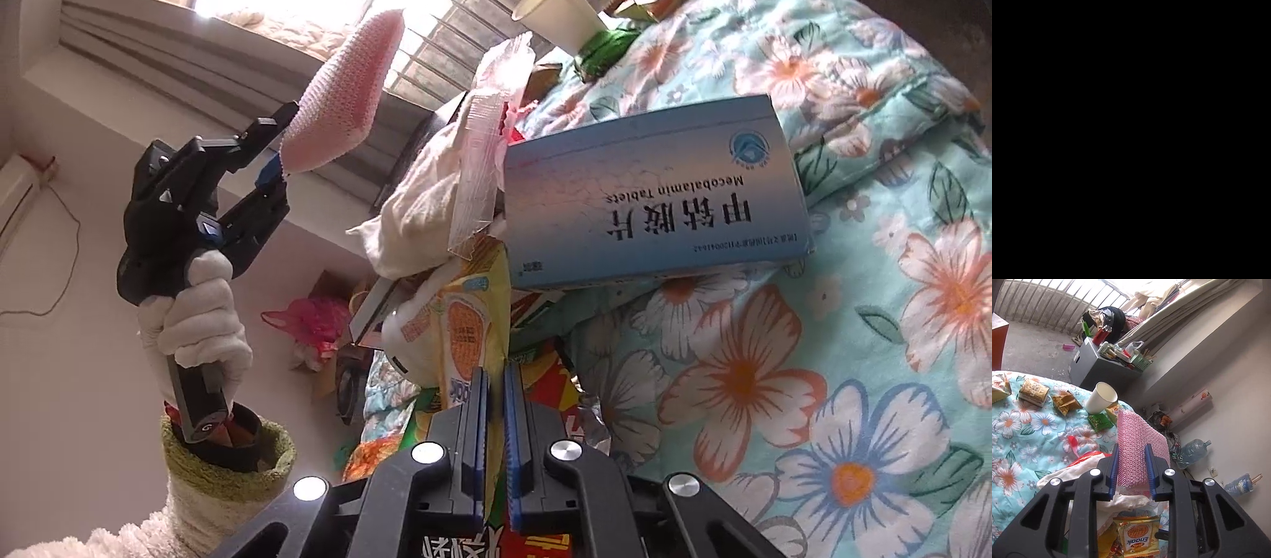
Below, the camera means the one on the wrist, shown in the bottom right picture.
**Question:** The spot at x=1238, y=433 is how far from the camera? Give it in m. Roughly is fine.
**Answer:** 1.3 meters

**Question:** Pick the nearer of the spot at x=1171, y=362 and the spot at x=1188, y=450.
**Answer:** the spot at x=1171, y=362

**Question:** Report the point-to-point distance between the spot at x=1171, y=362 and the spot at x=1188, y=450. Give it in m. Roughly is fine.
**Answer:** 1.0 meters

**Question:** Judging by depth only, is the spot at x=1169, y=409 nearer to the viewer than the spot at x=1198, y=401? Write 1 for yes and 0 for no.
**Answer:** 0

**Question:** i need the depth for the spot at x=1188, y=455
Give it in m. Roughly is fine.
**Answer:** 1.5 meters

**Question:** Work out how far the spot at x=1166, y=367 is from the camera's viewpoint. Give it in m. Roughly is fine.
**Answer:** 1.3 meters

**Question:** How far are the spot at x=1198, y=401 and the spot at x=1166, y=367 from each other? Give it in m. Roughly is fine.
**Answer:** 0.6 meters

